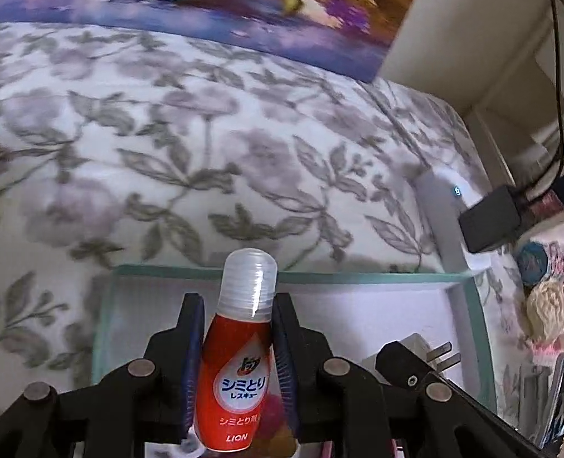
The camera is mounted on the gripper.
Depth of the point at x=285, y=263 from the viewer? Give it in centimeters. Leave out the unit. 24.7
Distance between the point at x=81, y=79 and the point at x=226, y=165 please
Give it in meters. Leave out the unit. 0.167
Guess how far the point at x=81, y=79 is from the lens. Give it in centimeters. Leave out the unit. 25.8
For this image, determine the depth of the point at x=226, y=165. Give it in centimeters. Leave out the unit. 26.8
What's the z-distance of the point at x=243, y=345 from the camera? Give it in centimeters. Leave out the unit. 10.7
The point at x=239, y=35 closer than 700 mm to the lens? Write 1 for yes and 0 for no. 1
